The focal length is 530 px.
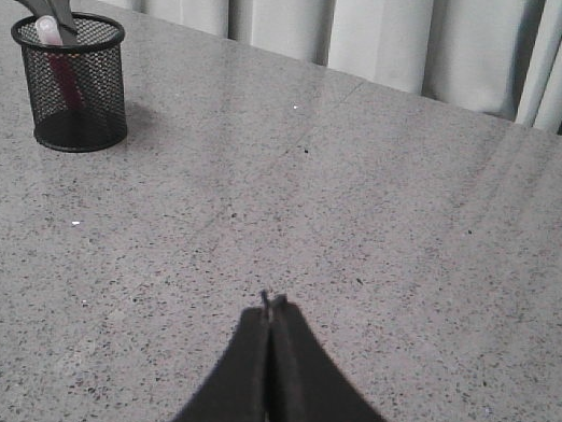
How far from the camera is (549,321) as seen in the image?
0.365m

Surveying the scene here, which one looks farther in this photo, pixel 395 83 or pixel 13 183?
pixel 395 83

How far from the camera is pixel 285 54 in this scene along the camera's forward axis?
2.454 feet

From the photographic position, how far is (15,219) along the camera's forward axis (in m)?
0.388

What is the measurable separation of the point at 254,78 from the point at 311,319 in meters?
0.391

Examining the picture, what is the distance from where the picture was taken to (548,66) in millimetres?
611

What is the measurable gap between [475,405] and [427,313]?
0.225ft

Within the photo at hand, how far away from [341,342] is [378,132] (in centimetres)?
29.9

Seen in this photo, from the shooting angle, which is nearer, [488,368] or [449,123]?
[488,368]

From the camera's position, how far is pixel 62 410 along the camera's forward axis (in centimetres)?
27.2

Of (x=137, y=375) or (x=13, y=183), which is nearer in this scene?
(x=137, y=375)

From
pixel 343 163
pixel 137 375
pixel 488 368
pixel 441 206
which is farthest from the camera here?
pixel 343 163

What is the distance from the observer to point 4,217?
0.388 m

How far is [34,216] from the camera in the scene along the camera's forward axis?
1.290 ft

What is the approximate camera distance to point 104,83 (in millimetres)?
456

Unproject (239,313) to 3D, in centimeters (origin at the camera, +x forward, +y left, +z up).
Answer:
(33.9, 2.7, -6.6)

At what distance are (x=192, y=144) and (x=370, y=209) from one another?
0.598 feet

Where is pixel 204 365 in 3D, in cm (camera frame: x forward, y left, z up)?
(30.4, 4.4, -8.8)

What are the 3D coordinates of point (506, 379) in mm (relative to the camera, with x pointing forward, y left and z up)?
(321, -134, -100)

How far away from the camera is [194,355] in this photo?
308mm

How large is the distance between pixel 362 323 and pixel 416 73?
0.438 m

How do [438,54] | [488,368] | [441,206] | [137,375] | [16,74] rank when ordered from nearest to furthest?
1. [137,375]
2. [488,368]
3. [441,206]
4. [16,74]
5. [438,54]

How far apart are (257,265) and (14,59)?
0.439 meters
